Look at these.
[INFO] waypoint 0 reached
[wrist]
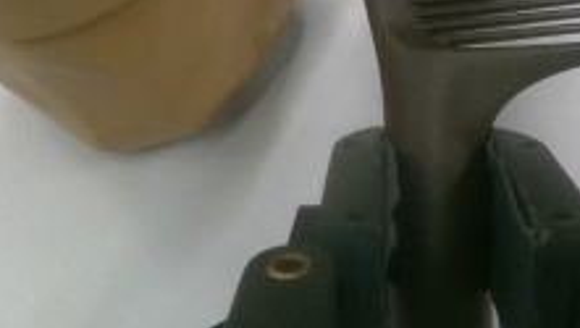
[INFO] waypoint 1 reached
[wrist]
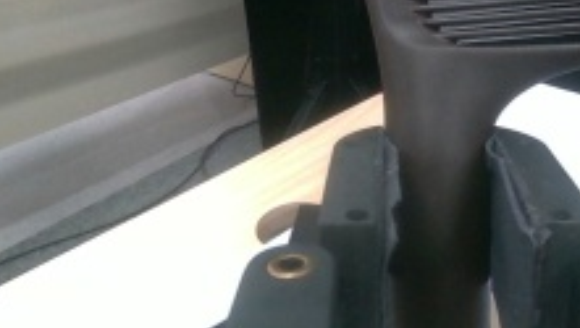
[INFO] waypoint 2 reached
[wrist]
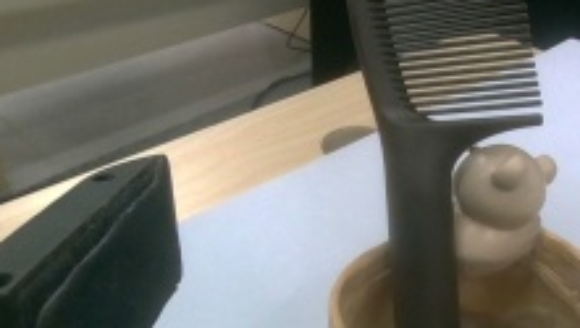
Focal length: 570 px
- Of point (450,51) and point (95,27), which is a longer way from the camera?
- Point (95,27).
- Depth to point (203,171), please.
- 36.6 centimeters.
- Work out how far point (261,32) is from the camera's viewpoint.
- 213.0 centimeters.
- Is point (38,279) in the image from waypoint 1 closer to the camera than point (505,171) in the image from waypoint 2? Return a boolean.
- False
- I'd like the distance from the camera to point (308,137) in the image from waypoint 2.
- 39.5 centimeters.
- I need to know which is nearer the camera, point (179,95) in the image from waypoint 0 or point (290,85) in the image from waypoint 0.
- Point (179,95) in the image from waypoint 0.
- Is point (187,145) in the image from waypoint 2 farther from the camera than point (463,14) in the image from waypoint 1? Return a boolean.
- True
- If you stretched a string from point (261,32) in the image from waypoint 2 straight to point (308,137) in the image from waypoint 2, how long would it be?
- 180.1 centimeters.
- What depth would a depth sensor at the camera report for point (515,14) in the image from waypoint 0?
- 8.3 centimeters.
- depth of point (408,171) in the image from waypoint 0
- 8.5 centimeters.
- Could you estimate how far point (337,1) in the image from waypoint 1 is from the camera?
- 129.2 centimeters.
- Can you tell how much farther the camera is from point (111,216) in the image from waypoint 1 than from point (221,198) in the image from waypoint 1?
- 109.3 centimeters.
